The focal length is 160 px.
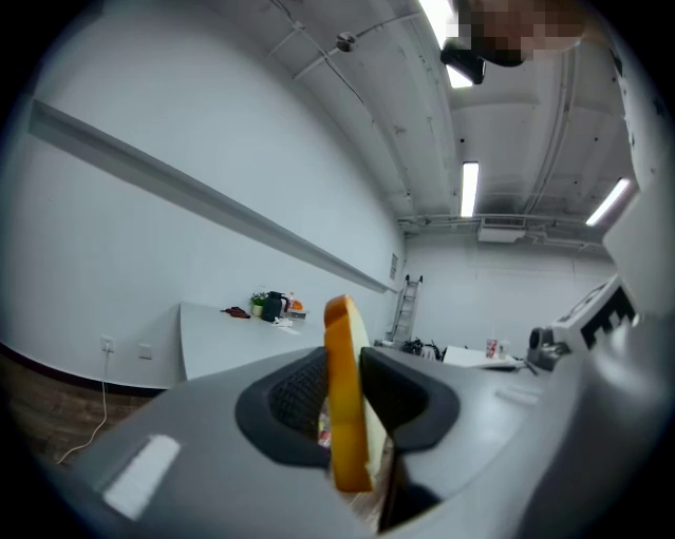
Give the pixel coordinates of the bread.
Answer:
(344, 409)

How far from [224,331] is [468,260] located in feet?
13.971

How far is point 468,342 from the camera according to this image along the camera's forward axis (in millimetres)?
2599

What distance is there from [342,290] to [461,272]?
9.365 feet

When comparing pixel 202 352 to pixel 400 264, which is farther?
pixel 400 264

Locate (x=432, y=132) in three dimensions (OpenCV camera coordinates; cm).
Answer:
(123.4, -179.4, 149.7)

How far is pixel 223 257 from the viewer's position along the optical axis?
0.979 meters

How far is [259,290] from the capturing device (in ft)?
3.973

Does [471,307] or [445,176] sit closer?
[445,176]

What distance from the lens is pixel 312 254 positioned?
165.5cm

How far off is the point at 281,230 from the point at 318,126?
1.266m

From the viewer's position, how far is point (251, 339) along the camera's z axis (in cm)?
64.5

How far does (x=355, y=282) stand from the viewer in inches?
93.29

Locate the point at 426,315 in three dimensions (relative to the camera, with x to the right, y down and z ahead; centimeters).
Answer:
(197.8, 104.3, 321.3)

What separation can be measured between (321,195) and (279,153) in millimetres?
566

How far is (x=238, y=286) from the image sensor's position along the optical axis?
107.1 cm

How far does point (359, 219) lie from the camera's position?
210.7cm

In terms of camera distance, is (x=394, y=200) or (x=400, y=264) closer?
(x=394, y=200)
